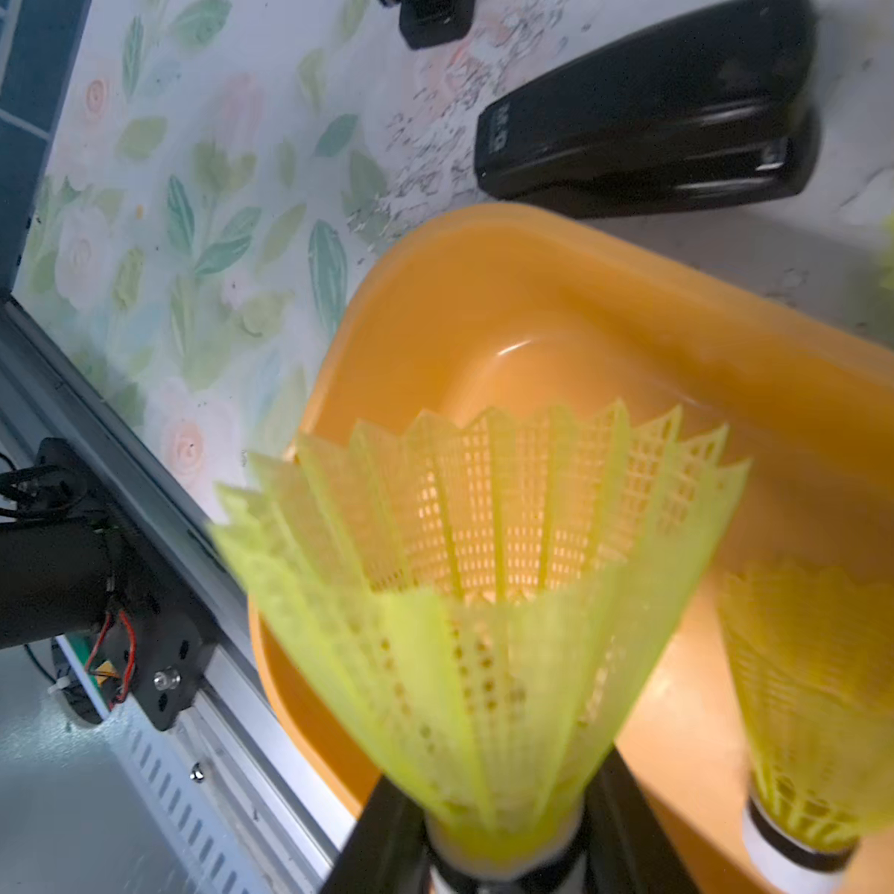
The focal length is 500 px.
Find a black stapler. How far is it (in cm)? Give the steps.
Position in the image: (676, 122)
Opposite edges: (478, 123), (808, 97)
Size in pixels = √((808 − 478)² + (123 − 97)²) = 331 px
Actual size ≈ 9.7 cm
Depth = focal length × actual size ÷ size in pixels = 500 × 9.7 ÷ 331 = 14.7 cm
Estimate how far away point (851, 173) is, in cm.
15.3
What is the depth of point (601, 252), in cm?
11.8
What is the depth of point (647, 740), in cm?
17.3
